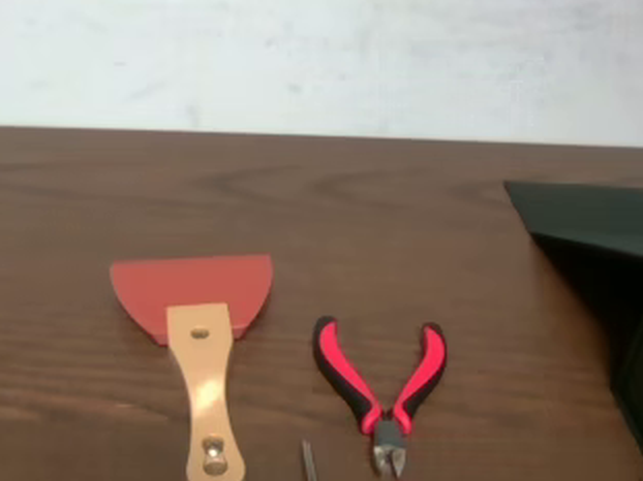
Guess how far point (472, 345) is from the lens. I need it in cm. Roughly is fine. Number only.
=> 39
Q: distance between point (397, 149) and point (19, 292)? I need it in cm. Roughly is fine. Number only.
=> 34
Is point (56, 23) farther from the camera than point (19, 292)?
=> yes
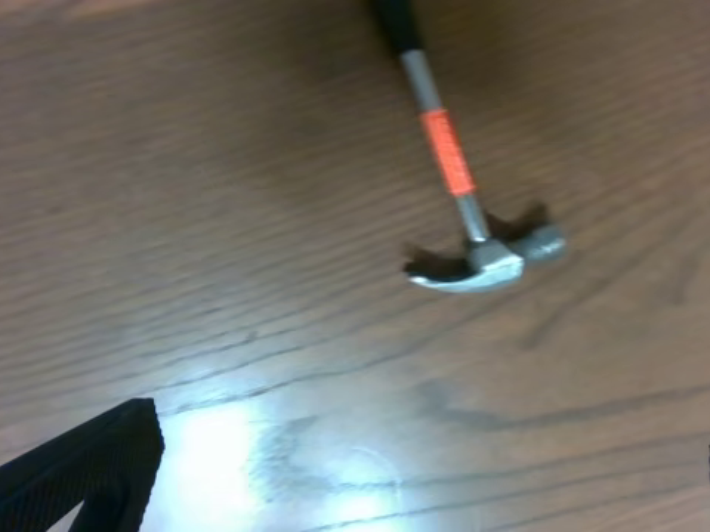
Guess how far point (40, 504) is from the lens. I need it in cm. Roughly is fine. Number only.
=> 7
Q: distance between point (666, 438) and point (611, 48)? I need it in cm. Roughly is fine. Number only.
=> 19
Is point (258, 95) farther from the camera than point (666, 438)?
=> no
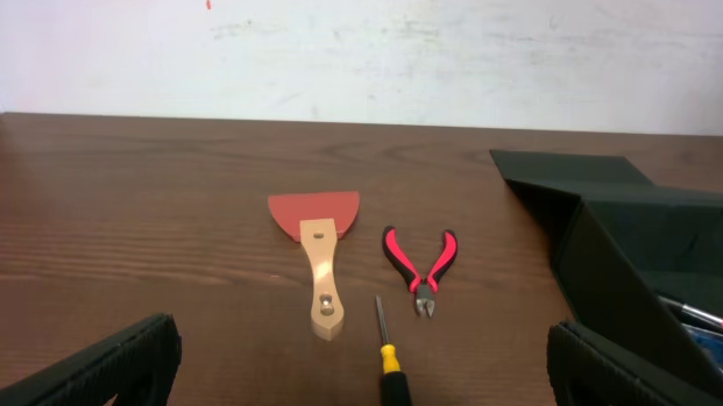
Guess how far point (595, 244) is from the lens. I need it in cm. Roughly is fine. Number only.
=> 28
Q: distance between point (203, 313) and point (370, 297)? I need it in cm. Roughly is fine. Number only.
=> 14
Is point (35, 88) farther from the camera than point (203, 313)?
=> yes
